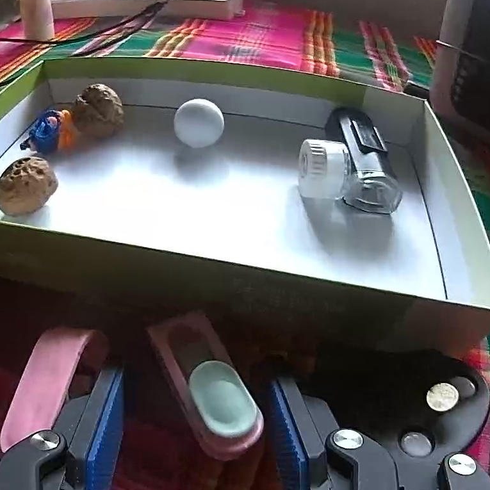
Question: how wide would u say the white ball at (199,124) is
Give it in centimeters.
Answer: 2.6 cm.

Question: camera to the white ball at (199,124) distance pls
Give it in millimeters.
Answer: 191 mm.

